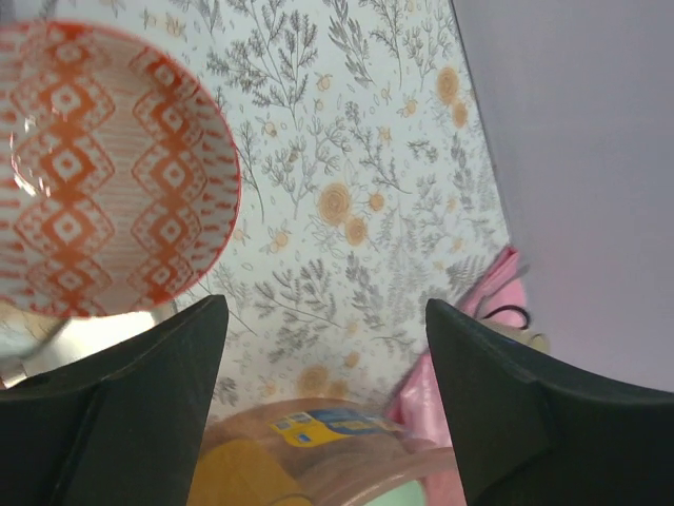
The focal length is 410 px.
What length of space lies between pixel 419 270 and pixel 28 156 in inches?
15.75

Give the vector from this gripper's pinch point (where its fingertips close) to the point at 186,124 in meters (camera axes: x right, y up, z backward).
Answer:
(-0.066, 0.081, -0.047)

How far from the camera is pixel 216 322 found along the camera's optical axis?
0.451 ft

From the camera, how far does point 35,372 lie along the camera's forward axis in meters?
0.258

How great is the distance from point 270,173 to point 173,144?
0.461 feet

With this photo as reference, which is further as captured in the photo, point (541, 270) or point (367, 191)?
point (541, 270)

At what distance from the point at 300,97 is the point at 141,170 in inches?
7.03

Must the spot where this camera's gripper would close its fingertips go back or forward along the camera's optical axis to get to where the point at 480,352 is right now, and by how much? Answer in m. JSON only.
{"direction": "back", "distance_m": 0.054}

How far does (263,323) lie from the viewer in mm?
370

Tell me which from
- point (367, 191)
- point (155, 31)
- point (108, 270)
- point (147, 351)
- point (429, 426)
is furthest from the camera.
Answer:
point (429, 426)

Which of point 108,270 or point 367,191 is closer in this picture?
point 108,270

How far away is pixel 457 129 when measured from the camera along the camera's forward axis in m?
0.488

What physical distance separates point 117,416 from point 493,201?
574 millimetres

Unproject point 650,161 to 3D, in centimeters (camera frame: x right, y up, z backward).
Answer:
(34.8, 10.3, -44.2)

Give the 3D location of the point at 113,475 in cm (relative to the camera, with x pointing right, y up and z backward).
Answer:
(-3.9, -4.0, -7.4)

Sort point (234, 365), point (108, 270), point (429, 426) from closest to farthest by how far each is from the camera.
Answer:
1. point (108, 270)
2. point (234, 365)
3. point (429, 426)

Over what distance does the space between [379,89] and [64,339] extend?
1.108 ft

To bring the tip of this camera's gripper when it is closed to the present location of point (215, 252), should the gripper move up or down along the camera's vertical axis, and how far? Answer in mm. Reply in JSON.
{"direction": "up", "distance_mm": 20}

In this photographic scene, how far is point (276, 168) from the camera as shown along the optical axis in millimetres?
346

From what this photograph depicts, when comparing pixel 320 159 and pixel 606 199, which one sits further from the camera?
pixel 606 199

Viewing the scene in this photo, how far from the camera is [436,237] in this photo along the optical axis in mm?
505

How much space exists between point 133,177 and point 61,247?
0.047 meters

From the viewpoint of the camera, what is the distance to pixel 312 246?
1.266 feet

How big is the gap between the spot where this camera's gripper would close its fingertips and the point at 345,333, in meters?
0.296

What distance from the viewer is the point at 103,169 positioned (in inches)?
8.03

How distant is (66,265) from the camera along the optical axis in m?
0.191

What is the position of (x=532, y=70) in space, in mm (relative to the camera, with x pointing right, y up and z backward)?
(228, 209, -457)
